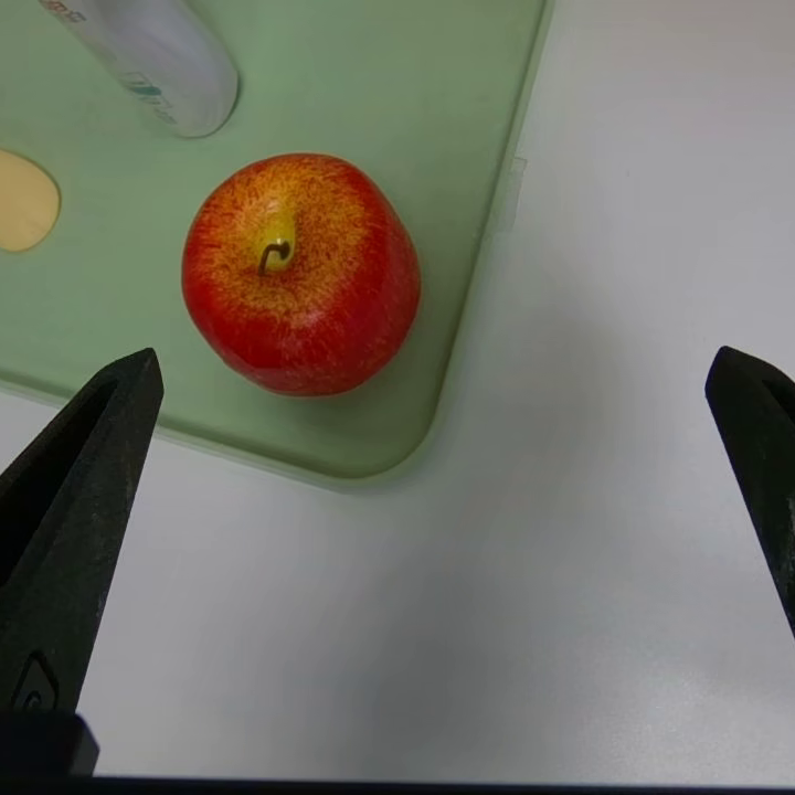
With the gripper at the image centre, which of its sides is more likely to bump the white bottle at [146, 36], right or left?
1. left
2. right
1. left

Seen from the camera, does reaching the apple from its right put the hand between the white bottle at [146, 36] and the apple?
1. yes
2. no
2. no

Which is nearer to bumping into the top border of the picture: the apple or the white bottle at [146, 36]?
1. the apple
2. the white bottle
2. the white bottle

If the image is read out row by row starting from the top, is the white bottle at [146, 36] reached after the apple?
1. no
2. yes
1. no

